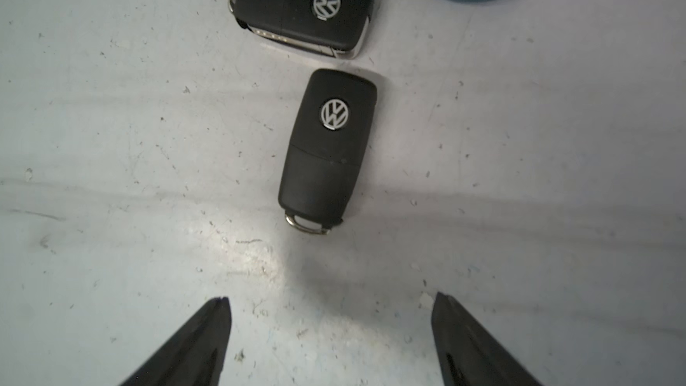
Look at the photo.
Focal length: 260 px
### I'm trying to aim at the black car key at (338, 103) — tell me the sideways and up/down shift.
Move the gripper 0.002 m to the right and 0.058 m up.

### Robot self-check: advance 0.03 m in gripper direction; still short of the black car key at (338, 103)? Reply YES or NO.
YES.

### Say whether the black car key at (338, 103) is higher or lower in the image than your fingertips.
The black car key at (338, 103) is higher in the image.

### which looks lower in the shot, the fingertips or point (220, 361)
Point (220, 361) is lower in the shot.

